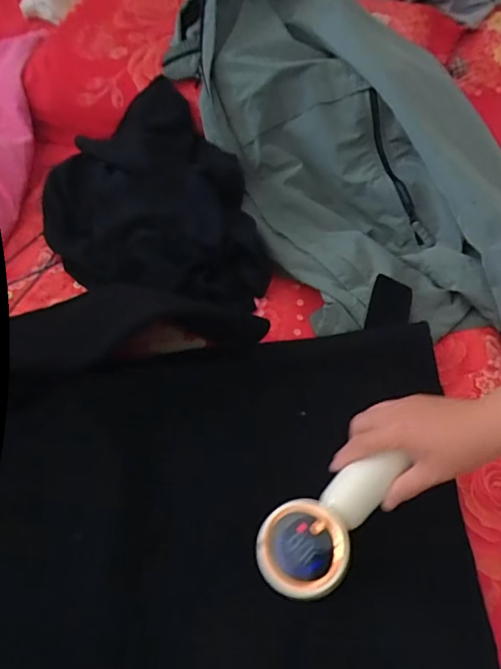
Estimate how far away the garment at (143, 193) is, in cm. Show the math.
Opposite edges: (162, 76), (164, 291)
True size: about 28.8 cm
Size in pixels = sqrt((164 - 162)^2 + (291 - 76)^2) = 215 px
Focal length: about 500 px
Distance from the camera = focal length * true size / size in pixels = 500 * 28.8 / 215 = 67.0 cm
